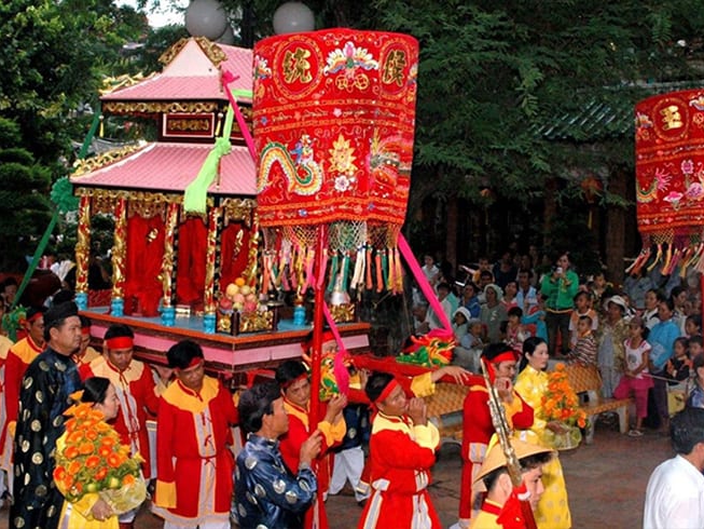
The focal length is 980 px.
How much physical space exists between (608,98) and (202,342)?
5.74 m

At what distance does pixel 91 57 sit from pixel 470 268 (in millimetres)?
9749

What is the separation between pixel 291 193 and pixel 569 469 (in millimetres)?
5916

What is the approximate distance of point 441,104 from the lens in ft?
37.3

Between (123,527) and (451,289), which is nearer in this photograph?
(123,527)

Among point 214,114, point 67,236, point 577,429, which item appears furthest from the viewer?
point 67,236

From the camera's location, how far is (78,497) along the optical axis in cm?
540

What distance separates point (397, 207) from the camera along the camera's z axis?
627 cm

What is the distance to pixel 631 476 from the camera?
10.4 m

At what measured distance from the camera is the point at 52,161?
65.5ft

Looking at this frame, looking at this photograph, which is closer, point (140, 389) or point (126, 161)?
point (140, 389)

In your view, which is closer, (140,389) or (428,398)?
(140,389)

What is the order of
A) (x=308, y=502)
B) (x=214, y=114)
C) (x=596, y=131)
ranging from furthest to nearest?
(x=596, y=131), (x=214, y=114), (x=308, y=502)

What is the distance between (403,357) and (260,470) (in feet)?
9.66

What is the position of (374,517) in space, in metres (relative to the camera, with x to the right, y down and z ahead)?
(0.16, 1.74, 6.71)

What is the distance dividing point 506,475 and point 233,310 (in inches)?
196

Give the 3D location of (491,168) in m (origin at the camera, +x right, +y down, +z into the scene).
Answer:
(1.73, -1.19, 12.20)

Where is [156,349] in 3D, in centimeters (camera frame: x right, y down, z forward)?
(-196, 85, 977)

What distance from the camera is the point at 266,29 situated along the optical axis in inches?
554

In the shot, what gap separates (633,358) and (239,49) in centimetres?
606

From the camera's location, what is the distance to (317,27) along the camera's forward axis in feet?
43.7

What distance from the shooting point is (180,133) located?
10.8 meters

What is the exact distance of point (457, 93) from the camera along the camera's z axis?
38.4ft
